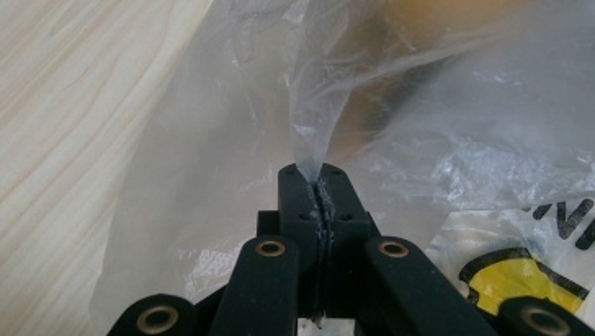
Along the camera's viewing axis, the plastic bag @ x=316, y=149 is 127 mm out.
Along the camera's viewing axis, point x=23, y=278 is 175 mm out.
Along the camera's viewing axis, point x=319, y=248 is 84 mm out.
